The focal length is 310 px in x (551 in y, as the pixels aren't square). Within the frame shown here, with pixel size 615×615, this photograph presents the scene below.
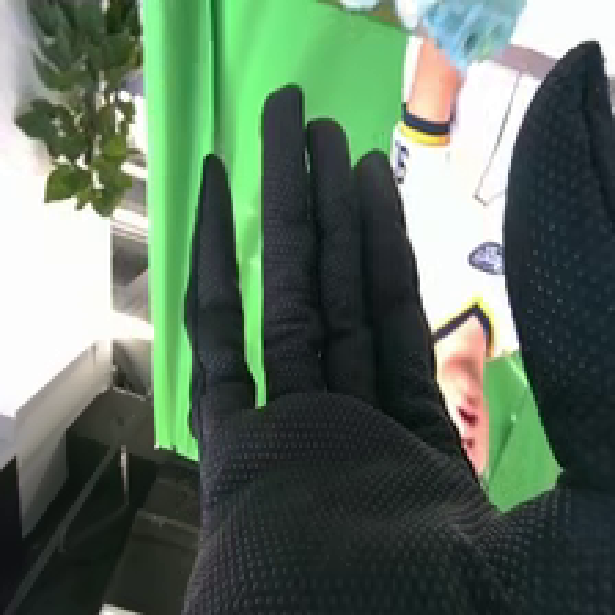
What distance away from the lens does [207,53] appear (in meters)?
0.959

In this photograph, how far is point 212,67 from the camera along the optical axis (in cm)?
96.9

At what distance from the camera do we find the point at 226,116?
0.998 metres

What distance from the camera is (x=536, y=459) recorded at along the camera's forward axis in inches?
49.97

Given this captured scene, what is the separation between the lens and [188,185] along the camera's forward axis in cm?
104.7

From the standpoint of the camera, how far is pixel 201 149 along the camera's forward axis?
3.359ft
